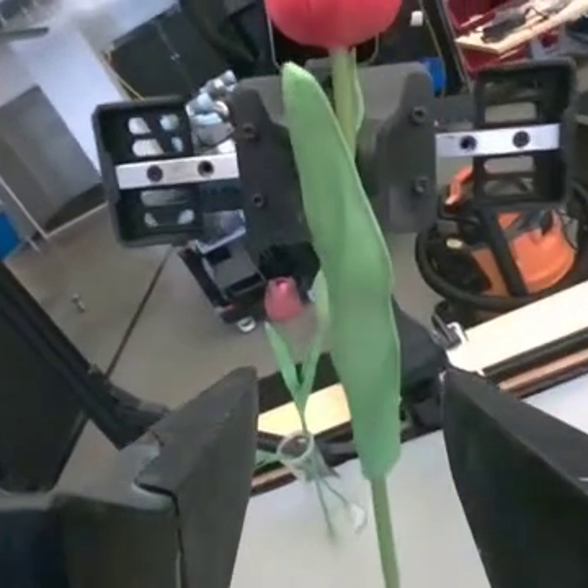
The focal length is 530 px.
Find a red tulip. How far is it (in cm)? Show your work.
Pixel: (322, 23)
Edge pixels: (275, 25), (389, 25)
Span in the image = 389 − 275 = 114 px
Real span ≈ 2.6 cm
Distance = focal length × real span ÷ span in the image = 530 × 2.6 ÷ 114 = 12.1 cm
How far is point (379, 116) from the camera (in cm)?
16.7
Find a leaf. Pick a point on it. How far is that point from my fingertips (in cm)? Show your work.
Where the fingertips would meet: at (356, 388), depth ≈ 10.9 cm
Leaf: at (351, 250), depth ≈ 10.5 cm
Ahead = object depth − fingertip depth = 10.5 − 10.9 = -0.4 cm
Right of the fingertips ≈ -0.1 cm
Down from the fingertips ≈ -2.8 cm
Total distance = √(ahead² + right² + down²) = √((-0.4)² + (-0.1)² + (-2.8)²) = 2.8 cm
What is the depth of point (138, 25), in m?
4.69
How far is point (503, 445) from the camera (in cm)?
8.0
